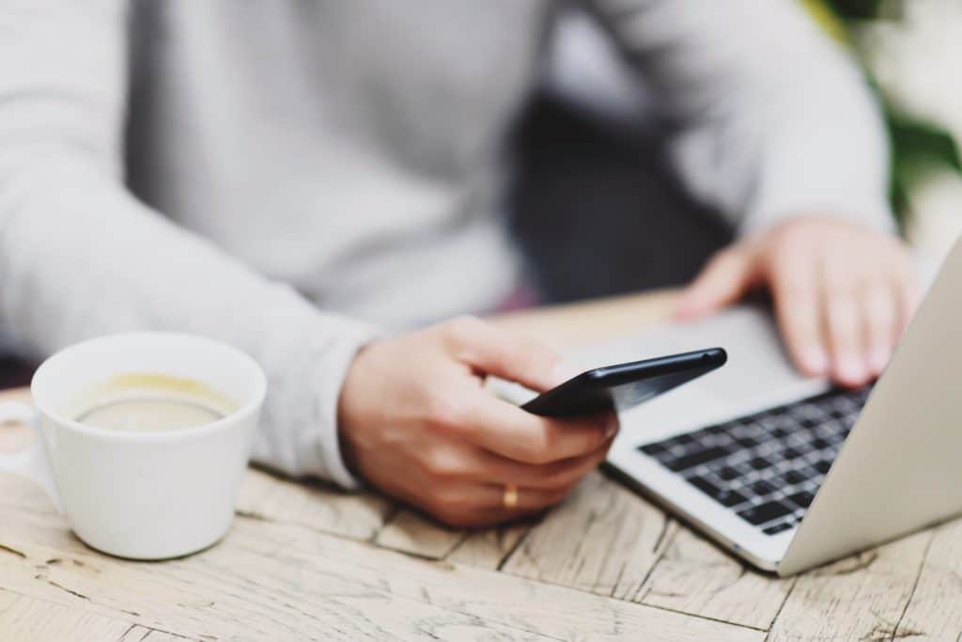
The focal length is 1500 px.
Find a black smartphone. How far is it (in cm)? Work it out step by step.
Location: (624, 384)
Endpoints: (523, 409), (727, 355)
Apparent size = √((727 − 523)² + (409 − 355)²) = 211 px
Real size ≈ 8.5 cm
Depth = focal length × real size / apparent size = 1500 × 8.5 / 211 = 60.4 cm
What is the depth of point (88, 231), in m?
0.739
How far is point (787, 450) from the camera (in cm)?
71.1
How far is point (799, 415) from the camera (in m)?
0.753
